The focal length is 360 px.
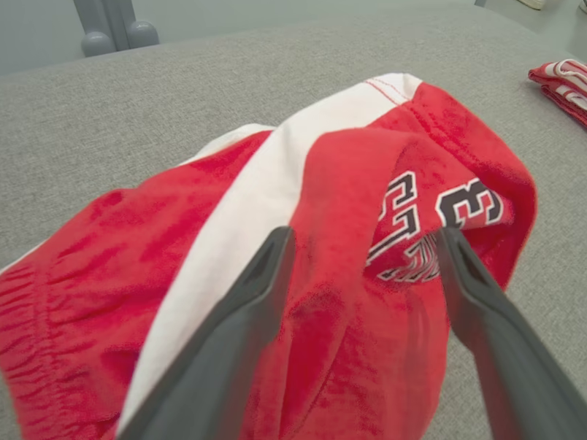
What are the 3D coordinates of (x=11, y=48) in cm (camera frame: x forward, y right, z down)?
(49.5, -35.6, -21.8)

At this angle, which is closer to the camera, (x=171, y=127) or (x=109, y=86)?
(x=171, y=127)

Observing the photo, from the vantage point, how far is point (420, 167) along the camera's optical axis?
0.11 metres

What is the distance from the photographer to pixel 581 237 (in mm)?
206

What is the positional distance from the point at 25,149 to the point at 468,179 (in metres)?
0.23

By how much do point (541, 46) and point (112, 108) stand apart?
18.80 inches

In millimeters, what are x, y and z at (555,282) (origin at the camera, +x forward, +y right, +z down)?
(184, 152, 37)

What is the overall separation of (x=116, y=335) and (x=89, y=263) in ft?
0.08

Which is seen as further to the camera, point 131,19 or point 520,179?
point 131,19

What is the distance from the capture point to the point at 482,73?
0.32 meters

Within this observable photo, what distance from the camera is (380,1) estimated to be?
2.529ft

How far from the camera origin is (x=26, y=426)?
103 millimetres

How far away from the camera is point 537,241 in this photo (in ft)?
0.65

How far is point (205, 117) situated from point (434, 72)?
8.24 inches

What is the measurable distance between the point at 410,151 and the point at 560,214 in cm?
17.7

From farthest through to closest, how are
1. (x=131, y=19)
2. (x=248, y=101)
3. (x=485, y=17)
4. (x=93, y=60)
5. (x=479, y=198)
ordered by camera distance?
1. (x=131, y=19)
2. (x=485, y=17)
3. (x=93, y=60)
4. (x=248, y=101)
5. (x=479, y=198)

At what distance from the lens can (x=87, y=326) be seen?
0.351 ft

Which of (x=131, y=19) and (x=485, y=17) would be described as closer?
(x=485, y=17)

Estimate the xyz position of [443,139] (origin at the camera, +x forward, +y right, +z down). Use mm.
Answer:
(125, 55, -30)

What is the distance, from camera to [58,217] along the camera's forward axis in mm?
184

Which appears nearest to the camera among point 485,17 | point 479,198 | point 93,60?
point 479,198

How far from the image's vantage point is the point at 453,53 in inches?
13.53

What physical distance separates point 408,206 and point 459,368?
95 mm
